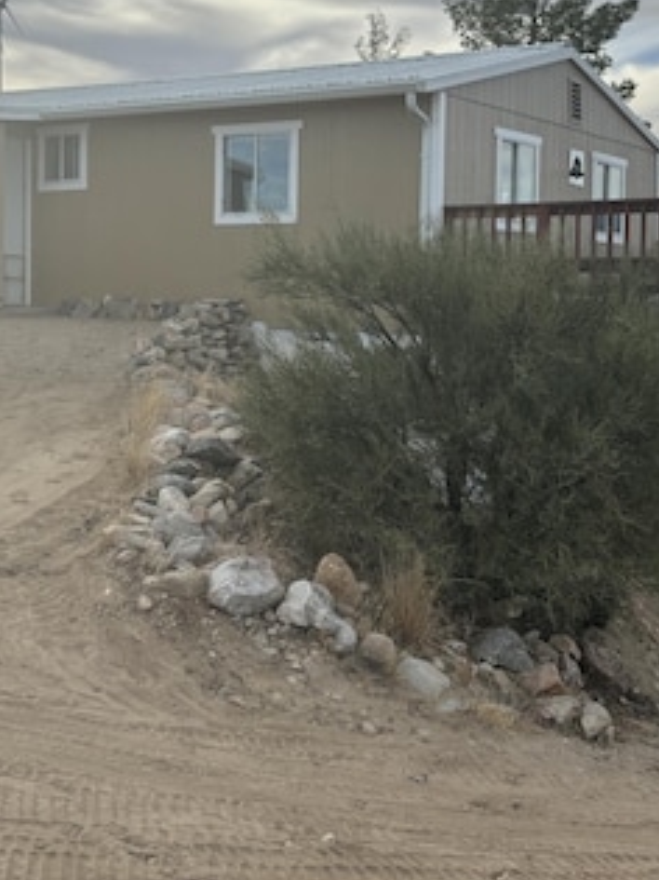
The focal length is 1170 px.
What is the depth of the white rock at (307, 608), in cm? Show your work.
Edges: (274, 612), (337, 612)
Real size ≈ 30.6 cm
Size in the image = 337 − 274 = 63 px
Depth = focal length × real size / size in the image = 1170 × 30.6 / 63 = 568.3 cm
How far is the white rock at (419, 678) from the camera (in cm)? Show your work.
Edges: (398, 662), (446, 693)
Real size ≈ 26.5 cm
Size in the image = √((446 − 398)² + (693 − 662)²) = 57 px
Depth = focal length × real size / size in the image = 1170 × 26.5 / 57 = 543.9 cm
